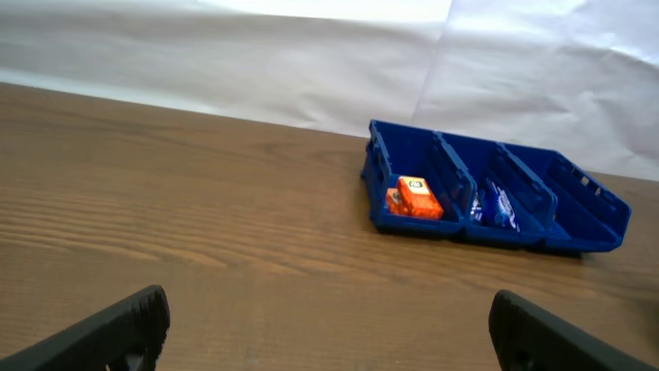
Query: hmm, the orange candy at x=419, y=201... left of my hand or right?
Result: right
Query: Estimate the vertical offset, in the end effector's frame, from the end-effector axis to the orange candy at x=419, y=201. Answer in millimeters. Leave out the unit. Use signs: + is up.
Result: -112
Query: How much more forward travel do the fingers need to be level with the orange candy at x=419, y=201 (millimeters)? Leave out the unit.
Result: 271
